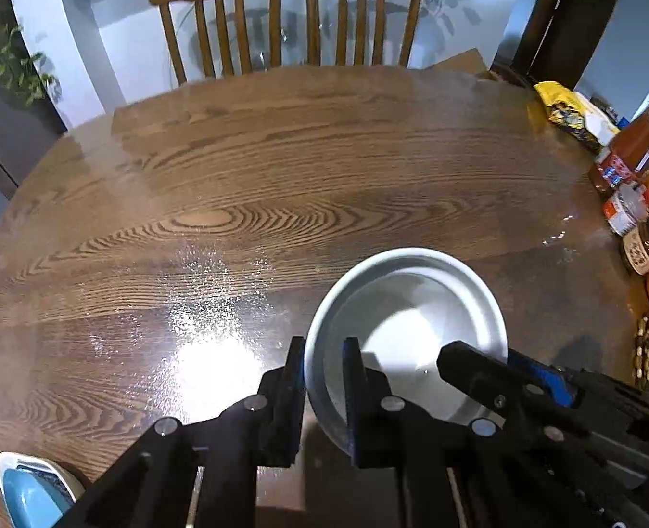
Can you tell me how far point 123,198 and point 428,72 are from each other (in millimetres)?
447

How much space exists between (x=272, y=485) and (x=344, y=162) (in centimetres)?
26.5

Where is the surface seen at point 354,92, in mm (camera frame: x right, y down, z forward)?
(36, -214, 323)

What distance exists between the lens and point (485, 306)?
0.11 meters

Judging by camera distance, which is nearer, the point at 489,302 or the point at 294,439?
the point at 294,439

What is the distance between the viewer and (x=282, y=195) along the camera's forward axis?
0.24 metres

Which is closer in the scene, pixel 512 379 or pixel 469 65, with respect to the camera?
pixel 512 379

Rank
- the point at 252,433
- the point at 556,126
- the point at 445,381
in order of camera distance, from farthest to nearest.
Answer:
1. the point at 556,126
2. the point at 445,381
3. the point at 252,433

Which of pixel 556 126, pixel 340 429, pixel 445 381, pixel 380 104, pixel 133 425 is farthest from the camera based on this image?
pixel 556 126

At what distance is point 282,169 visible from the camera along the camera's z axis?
25.6cm

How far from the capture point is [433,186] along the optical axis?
0.835ft

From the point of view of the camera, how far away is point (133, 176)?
0.26 metres

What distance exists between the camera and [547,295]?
208 mm

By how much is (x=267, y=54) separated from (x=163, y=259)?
0.98m

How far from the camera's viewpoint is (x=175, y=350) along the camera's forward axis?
18.1cm

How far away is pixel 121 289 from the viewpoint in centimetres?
19.9

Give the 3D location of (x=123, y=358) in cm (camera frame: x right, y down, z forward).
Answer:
(-15.1, 6.9, 17.5)

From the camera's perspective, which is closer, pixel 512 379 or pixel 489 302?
pixel 512 379

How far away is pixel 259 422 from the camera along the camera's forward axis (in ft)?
0.23

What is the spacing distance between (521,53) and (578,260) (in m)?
3.50

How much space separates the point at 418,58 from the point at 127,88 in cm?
129.2

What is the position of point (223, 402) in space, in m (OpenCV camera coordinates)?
(-0.065, 0.088, 0.168)

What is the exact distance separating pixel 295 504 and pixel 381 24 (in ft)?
3.85
